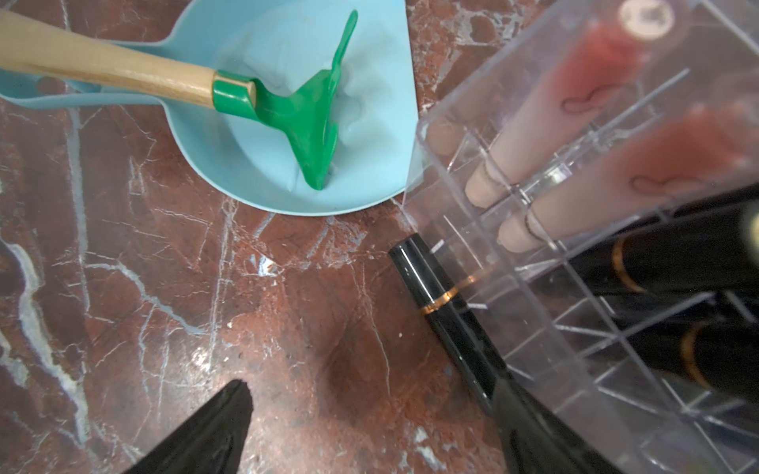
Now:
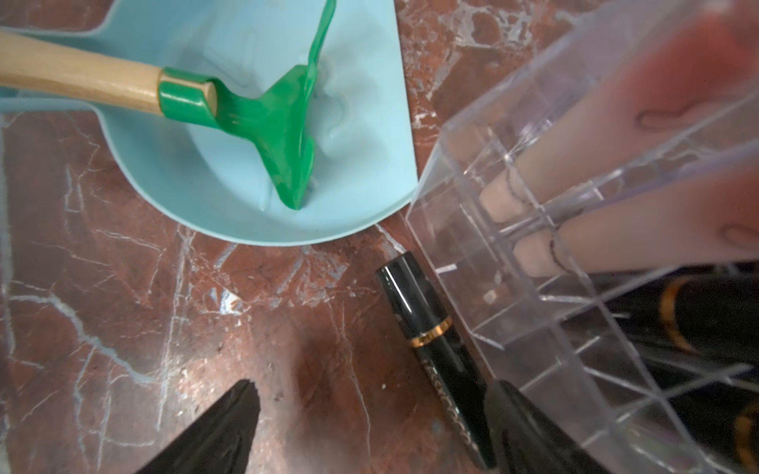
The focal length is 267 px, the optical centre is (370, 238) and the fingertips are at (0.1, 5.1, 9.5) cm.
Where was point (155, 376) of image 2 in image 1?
[205, 328]
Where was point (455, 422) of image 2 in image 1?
[463, 370]
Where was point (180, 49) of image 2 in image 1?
[225, 57]
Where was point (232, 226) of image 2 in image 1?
[268, 201]
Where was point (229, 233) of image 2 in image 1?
[266, 205]
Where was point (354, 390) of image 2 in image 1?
[374, 338]
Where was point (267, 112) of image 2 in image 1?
[295, 108]
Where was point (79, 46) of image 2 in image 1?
[154, 53]
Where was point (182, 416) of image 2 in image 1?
[227, 362]
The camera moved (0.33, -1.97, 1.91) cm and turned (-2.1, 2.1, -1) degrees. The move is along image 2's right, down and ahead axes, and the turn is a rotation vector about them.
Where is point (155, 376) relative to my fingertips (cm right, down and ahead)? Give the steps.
In image 1: (205, 328)
Lens distortion: small
Corrected for the turn = (205, 328) rotated by (2.1, -2.1, 1) degrees = (192, 316)
Shift in y = 316 - 376 = -60 px
Pixels from centre = 316 - 238 = 78 px
Depth = (focal length × move down - pixels from centre × move ahead) / shift = (267 × (-1.97) - 78 × 1.91) / (-60) = (-525.99 - 148.98) / (-60) = -674.97 / (-60) = 11.2 cm
Right of the camera ≈ -9.1 cm
Down from the camera ≈ 5.4 cm
From the fingertips = (right, down, depth) - fingertips = (-9.1, 5.4, 11.2) - (0.1, 5.1, 9.5) = (-9.2, 0.3, 1.7) cm
Would closing now pinch that exact spot? no
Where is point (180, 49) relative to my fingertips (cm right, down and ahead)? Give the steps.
In image 1: (225, 57)
Lens distortion: small
Corrected for the turn = (225, 57) rotated by (2.1, -2.1, 1) degrees = (211, 36)
Shift in x = 211 - 180 = 31 px
Pixels from centre = 211 - 370 = -159 px
Depth = (focal length × move right - pixels from centre × move ahead) / shift = (267 × 0.33 - (-159) × 1.91) / 31 = (88.11 - (-303.69)) / 31 = 391.8 / 31 = 12.6 cm
Right of the camera ≈ -9.0 cm
Down from the camera ≈ -8.4 cm
From the fingertips = (right, down, depth) - fingertips = (-9.0, -8.4, 12.6) - (0.1, 5.1, 9.5) = (-9.1, -13.5, 3.1) cm
Would closing now pinch that exact spot? no
